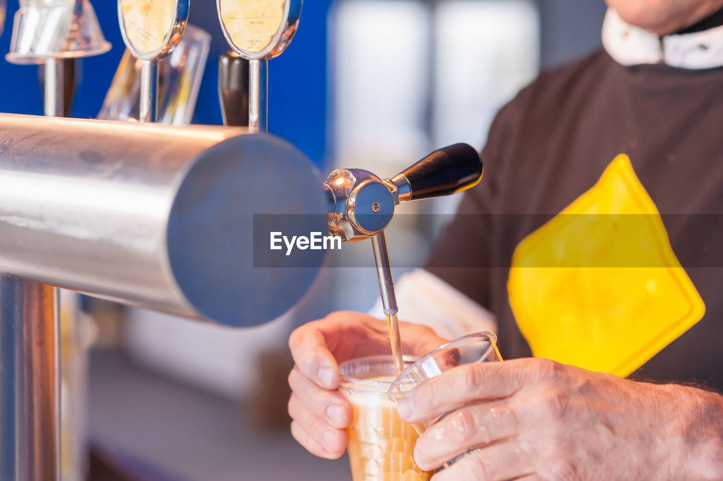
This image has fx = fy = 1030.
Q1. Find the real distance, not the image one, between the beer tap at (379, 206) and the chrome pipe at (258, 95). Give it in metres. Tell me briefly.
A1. I get 0.127 meters.

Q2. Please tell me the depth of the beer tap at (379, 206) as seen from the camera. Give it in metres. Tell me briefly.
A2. Roughly 0.792 meters.

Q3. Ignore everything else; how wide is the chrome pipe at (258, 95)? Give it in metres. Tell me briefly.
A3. About 0.015 meters.

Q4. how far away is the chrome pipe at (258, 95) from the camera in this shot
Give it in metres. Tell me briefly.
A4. Somewhere near 0.797 meters.

